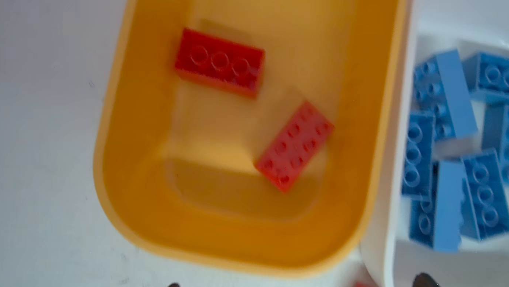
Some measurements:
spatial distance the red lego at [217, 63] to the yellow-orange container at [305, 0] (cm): 9.7
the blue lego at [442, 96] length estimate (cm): 6.2
